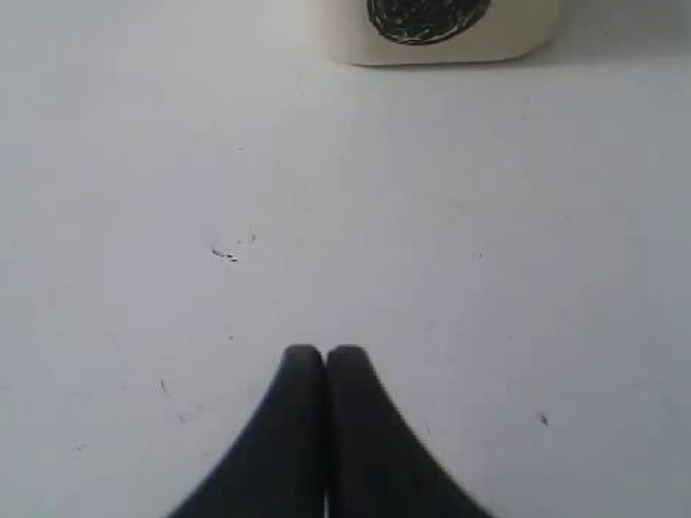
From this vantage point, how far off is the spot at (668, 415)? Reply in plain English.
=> The estimated depth of the spot at (668, 415) from the camera is 246 millimeters.
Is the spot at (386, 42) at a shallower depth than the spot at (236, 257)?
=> No.
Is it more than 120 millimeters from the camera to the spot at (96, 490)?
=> Yes.
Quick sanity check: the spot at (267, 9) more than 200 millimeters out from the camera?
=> Yes.
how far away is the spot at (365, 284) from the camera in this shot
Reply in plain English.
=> From the viewpoint of this photo, the spot at (365, 284) is 289 millimeters away.
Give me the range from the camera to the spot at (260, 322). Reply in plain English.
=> From the viewpoint of this photo, the spot at (260, 322) is 276 millimeters away.
